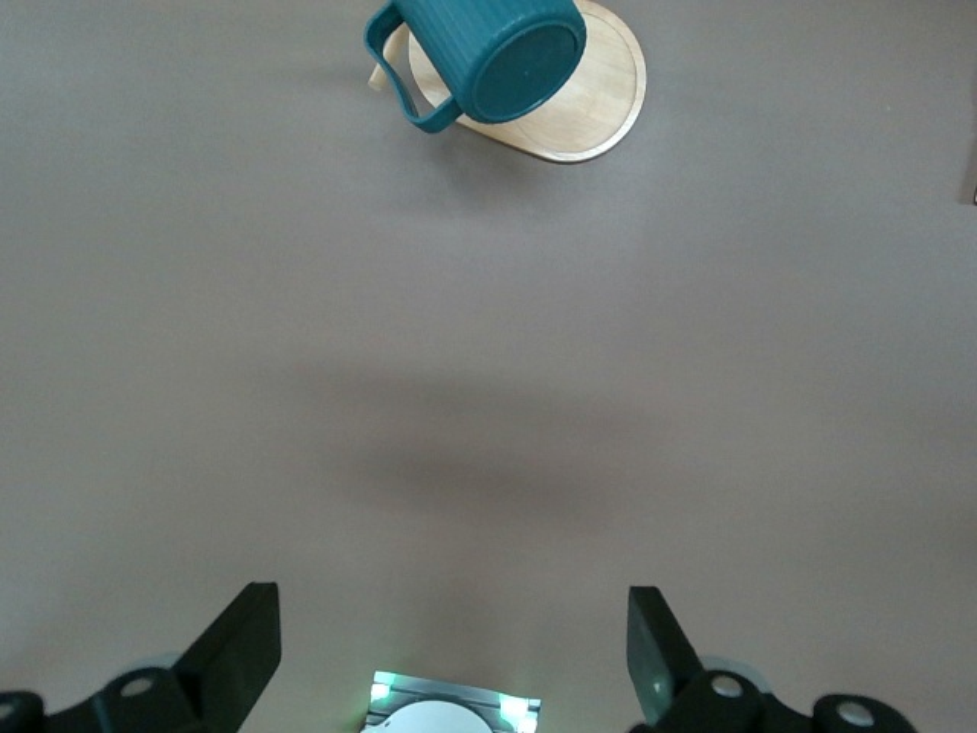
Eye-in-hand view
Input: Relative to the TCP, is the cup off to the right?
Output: Yes.
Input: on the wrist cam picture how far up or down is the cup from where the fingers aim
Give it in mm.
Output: 204 up
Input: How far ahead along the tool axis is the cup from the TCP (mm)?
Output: 137
